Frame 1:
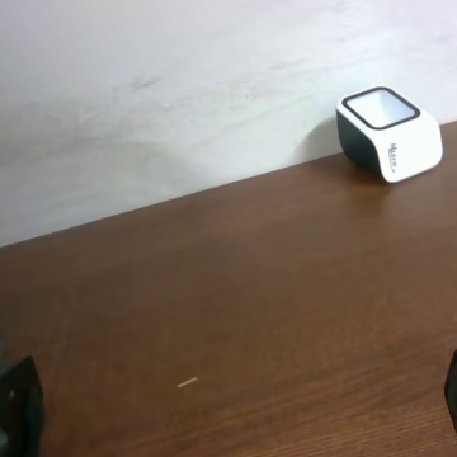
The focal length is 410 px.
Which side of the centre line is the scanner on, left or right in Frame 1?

right

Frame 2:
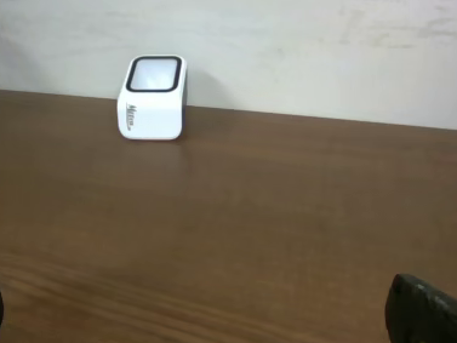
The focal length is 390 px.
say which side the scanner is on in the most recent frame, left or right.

left

